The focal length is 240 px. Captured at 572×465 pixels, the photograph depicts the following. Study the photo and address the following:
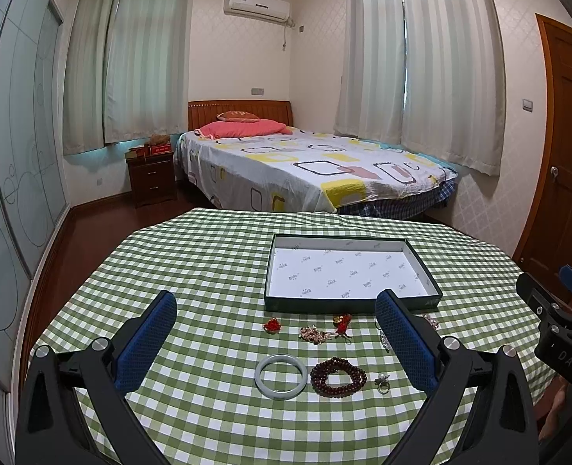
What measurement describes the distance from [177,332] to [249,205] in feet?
3.002

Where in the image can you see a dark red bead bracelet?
[338, 376]

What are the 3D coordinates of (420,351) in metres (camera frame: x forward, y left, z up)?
(0.070, -0.049, -0.043)

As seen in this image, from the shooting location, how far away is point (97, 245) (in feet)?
4.619

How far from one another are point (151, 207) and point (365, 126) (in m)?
2.156

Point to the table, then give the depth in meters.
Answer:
(206, 255), 0.533 meters

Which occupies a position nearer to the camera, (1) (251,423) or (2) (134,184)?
(1) (251,423)

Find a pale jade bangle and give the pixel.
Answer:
(281,376)

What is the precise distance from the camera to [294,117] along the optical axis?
293.8 cm

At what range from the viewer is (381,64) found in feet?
5.390

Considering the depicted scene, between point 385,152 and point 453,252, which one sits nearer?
point 453,252

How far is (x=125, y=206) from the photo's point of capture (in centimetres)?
200.9

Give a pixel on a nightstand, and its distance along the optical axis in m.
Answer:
[151, 178], 1.962 m

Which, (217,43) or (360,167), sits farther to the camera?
(217,43)

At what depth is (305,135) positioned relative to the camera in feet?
7.663

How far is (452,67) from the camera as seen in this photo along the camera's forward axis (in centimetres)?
115.2

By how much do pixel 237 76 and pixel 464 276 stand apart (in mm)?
2923

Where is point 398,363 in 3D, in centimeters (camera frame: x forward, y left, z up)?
(29.4, -16.9, -19.5)

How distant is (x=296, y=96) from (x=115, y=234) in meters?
2.633

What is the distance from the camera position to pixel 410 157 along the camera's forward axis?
1626 millimetres

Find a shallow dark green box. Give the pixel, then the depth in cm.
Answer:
[351, 305], 37.8 cm

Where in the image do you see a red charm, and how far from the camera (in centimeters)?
[342, 324], 35.7 centimeters

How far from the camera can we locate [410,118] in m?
1.655
